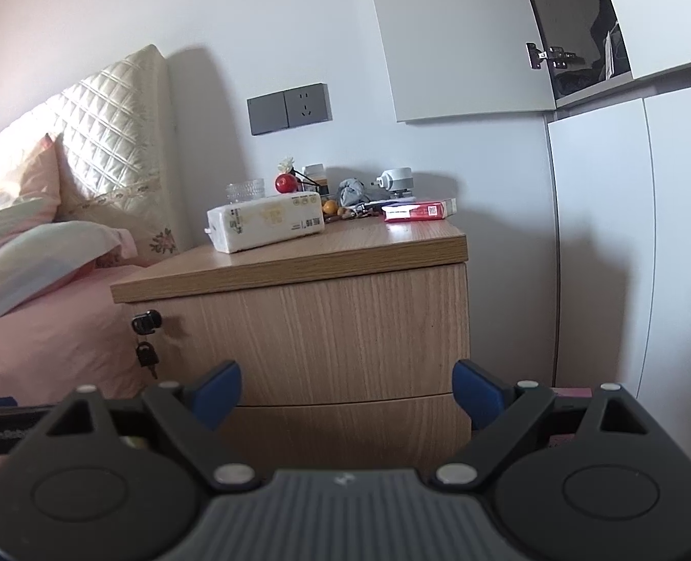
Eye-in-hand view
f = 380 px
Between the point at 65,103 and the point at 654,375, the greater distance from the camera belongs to the point at 65,103.
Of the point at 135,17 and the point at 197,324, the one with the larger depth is the point at 135,17.
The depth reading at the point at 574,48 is 60.9 centimetres.
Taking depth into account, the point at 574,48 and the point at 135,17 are 109.3 centimetres apart.
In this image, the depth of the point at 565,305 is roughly 76.6 centimetres.
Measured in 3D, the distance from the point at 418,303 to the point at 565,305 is 59.0 centimetres.
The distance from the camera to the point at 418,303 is 36.5 centimetres.
